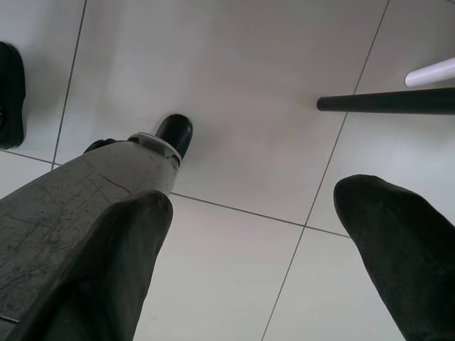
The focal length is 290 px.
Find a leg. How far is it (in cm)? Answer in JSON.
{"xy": [403, 239], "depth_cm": 6.8}
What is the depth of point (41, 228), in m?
0.103
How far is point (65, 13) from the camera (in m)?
0.525
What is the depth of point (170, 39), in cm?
54.7
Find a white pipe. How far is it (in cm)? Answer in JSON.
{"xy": [441, 71], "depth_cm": 55.2}
